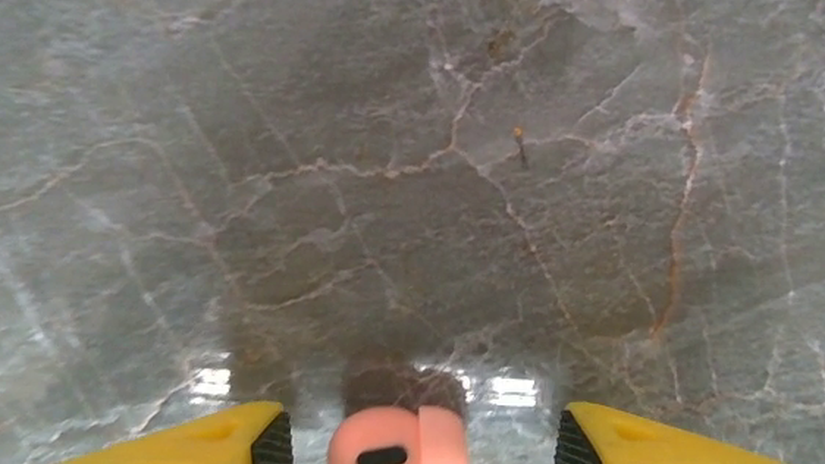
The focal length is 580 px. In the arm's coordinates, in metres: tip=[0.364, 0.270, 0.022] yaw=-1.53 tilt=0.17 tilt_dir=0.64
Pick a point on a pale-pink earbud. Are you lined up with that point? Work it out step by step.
Pale-pink earbud: at (388, 452)
Where the gripper would land: (425, 428)
Gap right in the image ≈ -0.005 m
Gap up in the image ≈ 0.002 m
Image right, in the arm's axes = (cos(yaw), sin(yaw)) = (cos(-1.53), sin(-1.53)) = (0.041, -0.999)
Image up, in the arm's axes = (-sin(yaw), cos(yaw)) = (0.999, 0.041)
Move = gap right × image right + gap up × image up = -0.005 × (0.041, -0.999) + 0.002 × (0.999, 0.041) = (0.002, 0.005) m
Target = tip + move = (0.364, 0.270) + (0.002, 0.005) = (0.366, 0.275) m
Distance to move = √(0.002² + 0.005²) = 0.005 m
Lined up (within 0.02 m)? 0.005 < 0.02, so yes
